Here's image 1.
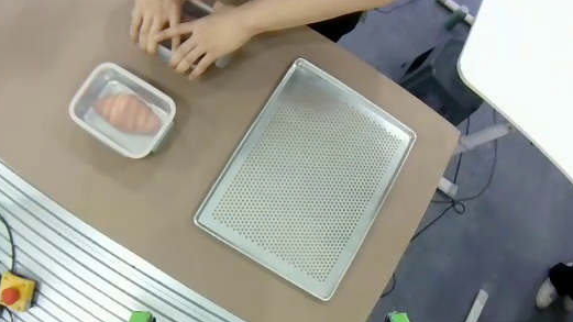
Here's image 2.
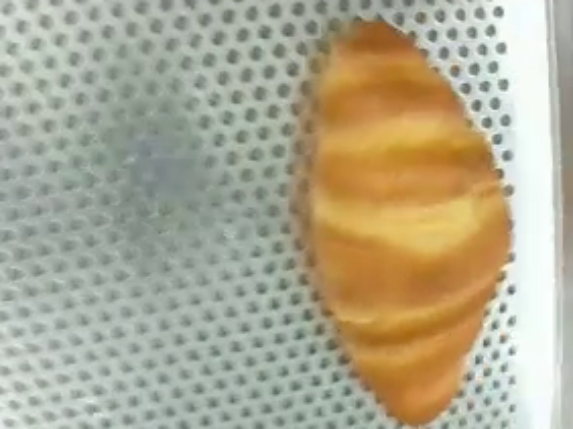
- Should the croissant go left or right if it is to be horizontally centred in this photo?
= left
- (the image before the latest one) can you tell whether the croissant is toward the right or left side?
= left
